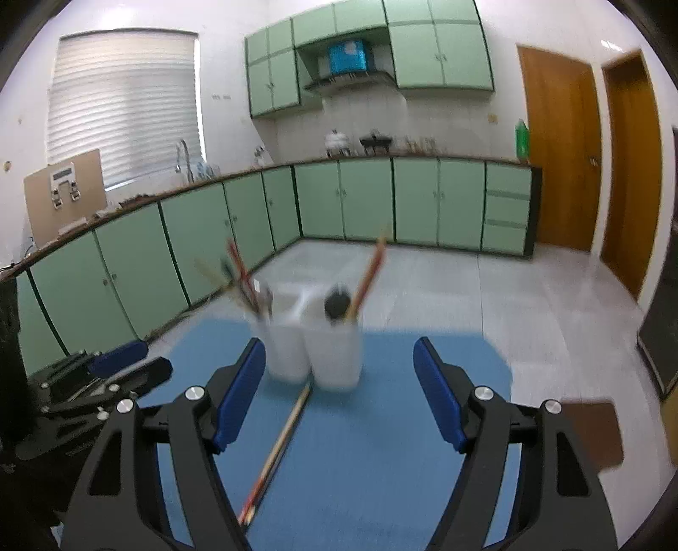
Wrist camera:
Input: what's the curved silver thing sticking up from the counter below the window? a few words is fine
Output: a kitchen faucet
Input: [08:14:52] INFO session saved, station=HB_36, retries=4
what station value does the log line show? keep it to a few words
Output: HB_36
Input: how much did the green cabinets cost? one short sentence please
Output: i can't tell the price of the cabinets from a photo.
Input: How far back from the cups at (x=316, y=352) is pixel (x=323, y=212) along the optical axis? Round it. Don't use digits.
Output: one hundred ninety-six centimetres
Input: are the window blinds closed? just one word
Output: yes
